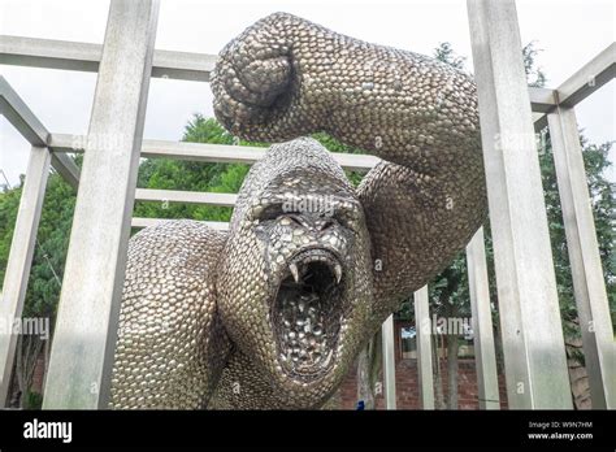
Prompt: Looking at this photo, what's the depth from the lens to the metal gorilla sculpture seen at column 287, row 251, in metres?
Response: The metal gorilla sculpture seen at column 287, row 251 sits about 3.453 m away.

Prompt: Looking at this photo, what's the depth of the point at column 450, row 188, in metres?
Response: The point at column 450, row 188 sits about 3.817 m away.

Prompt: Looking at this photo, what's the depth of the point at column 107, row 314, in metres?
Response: The point at column 107, row 314 sits about 2.695 m away.

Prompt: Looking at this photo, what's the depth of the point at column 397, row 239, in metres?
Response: The point at column 397, row 239 sits about 4.027 m away.

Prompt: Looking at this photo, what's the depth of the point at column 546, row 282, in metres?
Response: The point at column 546, row 282 sits about 2.870 m away.

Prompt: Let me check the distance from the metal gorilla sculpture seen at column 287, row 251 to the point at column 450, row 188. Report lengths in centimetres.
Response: ~94.8 cm

